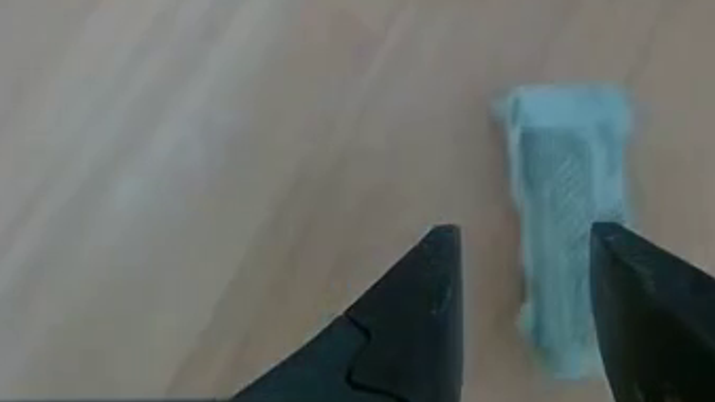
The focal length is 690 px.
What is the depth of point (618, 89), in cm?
14.1
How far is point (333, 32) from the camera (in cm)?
12.9
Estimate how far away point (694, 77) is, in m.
0.145
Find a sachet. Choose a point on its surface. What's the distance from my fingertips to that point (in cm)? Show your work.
Where the fingertips would meet: pixel (521, 245), depth ≈ 11.0 cm
Sachet: pixel (570, 191), depth ≈ 13.0 cm
Forward = object depth - fingertip depth = 13.0 - 11.0 = 2.0 cm
Right of the fingertips ≈ 1.1 cm
Down from the fingertips ≈ -0.7 cm
Distance = sqrt(forward^2 + right^2 + down^2) = sqrt(2.0^2 + 1.1^2 + (-0.7)^2) = 2.4 cm
